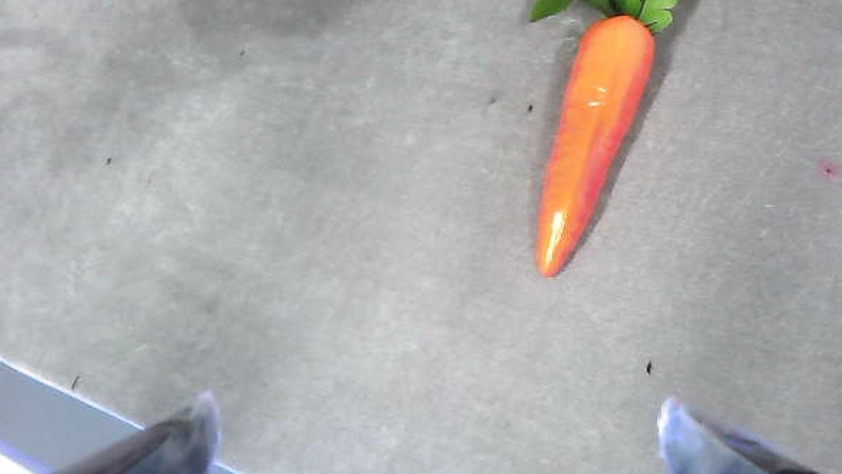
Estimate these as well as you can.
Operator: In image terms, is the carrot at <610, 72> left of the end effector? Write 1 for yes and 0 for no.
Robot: 0
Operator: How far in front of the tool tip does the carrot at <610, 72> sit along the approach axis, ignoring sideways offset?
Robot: 23.6 cm
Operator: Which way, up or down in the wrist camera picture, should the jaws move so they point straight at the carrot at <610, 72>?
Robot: up
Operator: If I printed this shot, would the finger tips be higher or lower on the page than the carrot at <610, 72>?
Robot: lower
